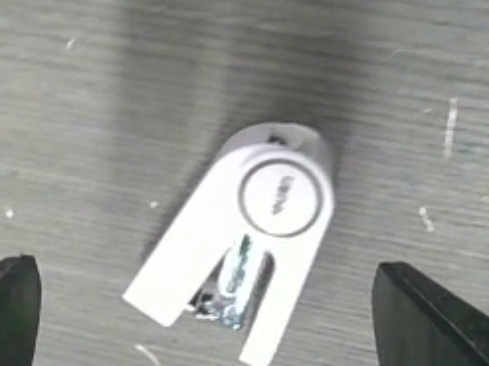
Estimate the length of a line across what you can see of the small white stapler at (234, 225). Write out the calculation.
Physical size ≈ 3.5 cm
Opposite edges: (186, 203), (311, 261)
Size in pixels = √((311 - 186)² + (261 - 203)²) = 138 px
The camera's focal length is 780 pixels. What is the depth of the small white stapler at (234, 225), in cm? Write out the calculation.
Distance = focal length × physical size / size in pixels = 780 × 3.5 / 138 = 19.8 cm
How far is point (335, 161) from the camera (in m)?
0.210
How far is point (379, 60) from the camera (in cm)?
20.5
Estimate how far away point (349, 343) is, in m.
0.234
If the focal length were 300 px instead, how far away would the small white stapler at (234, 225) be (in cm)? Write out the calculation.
Distance = focal length × physical size / size in pixels = 300 × 3.5 / 138 = 7.6 cm
